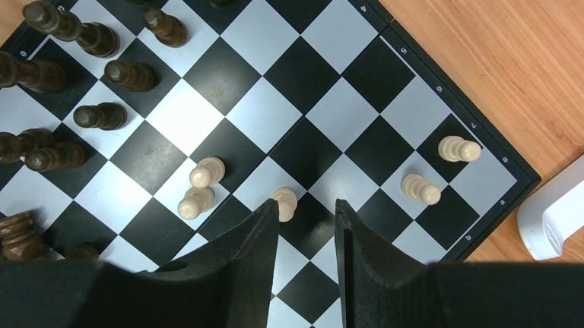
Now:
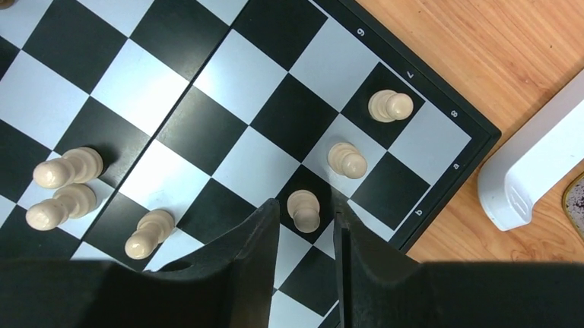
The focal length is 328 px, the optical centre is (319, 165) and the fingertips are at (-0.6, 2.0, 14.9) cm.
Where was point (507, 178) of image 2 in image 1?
[544, 216]
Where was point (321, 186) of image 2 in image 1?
[393, 207]
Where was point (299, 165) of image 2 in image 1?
[377, 189]
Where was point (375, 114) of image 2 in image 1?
[444, 154]
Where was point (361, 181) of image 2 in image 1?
[425, 207]
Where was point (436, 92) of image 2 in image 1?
[492, 141]
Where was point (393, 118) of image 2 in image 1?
[462, 159]
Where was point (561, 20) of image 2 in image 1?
out of view
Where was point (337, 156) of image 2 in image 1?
[412, 185]
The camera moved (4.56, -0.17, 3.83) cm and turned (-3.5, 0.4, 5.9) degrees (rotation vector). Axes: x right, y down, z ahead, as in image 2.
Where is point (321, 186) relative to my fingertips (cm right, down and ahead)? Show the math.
Match in image 1: (393, 207)
Lens distortion: small
With the camera's turn undone = (393, 207) rotated by (3.5, -0.4, -5.9) degrees = (393, 179)
Disparity in x = 393 - 321 = 72 px
Pixels from centre = 393 - 319 = 74 px
Depth = (focal length * move right - pixels from centre * move ahead) / disparity = (328 * 4.56 - 74 * 3.83) / 72 = (1495.68 - 283.42) / 72 = 1212.26 / 72 = 16.8 cm
Right of the camera = (x - centre x) * depth / focal length = (321 - 319) * 16.8 / 328 = 0.1 cm
Down from the camera = (y - centre y) * depth / focal length = (186 - 165) * 16.8 / 328 = 1.1 cm
Offset = (right, down, depth) - fingertips = (0.1, 1.1, 16.8) - (-0.6, 2.0, 14.9) = (0.7, -0.9, 1.9) cm
Between the fingers? no
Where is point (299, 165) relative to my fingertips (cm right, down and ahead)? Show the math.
Match in image 1: (377, 189)
Lens distortion: small
With the camera's turn undone = (377, 189) rotated by (3.5, -0.4, -5.9) degrees = (376, 163)
Disparity in x = 376 - 299 = 77 px
Pixels from centre = 376 - 319 = 57 px
Depth = (focal length * move right - pixels from centre * move ahead) / disparity = (328 * 4.56 - 57 * 3.83) / 77 = (1495.68 - 218.31) / 77 = 1277.37 / 77 = 16.6 cm
Right of the camera = (x - centre x) * depth / focal length = (299 - 319) * 16.6 / 328 = -1.0 cm
Down from the camera = (y - centre y) * depth / focal length = (165 - 165) * 16.6 / 328 = 0.0 cm
Offset = (right, down, depth) - fingertips = (-1.0, 0.0, 16.6) - (-0.6, 2.0, 14.9) = (-0.4, -2.0, 1.7) cm
Between the fingers? no
